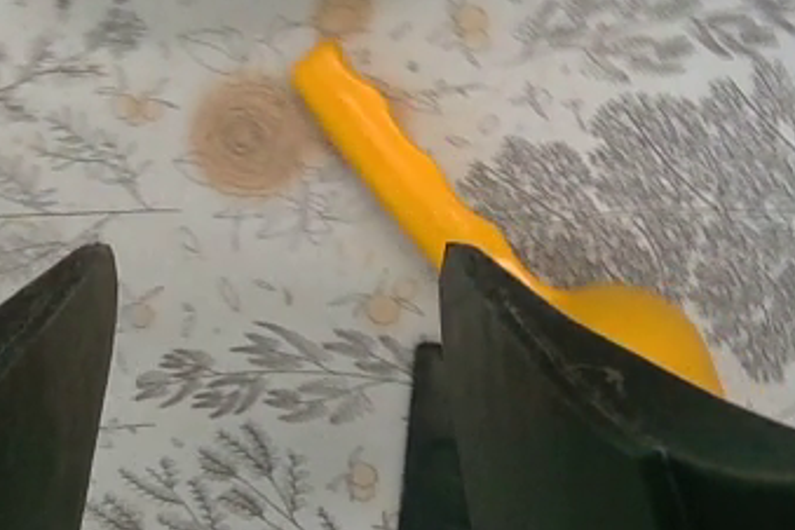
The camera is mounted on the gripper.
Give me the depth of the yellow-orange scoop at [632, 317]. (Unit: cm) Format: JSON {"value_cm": 27.7}
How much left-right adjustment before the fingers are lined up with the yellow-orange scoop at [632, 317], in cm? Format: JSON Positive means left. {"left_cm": -10.5}
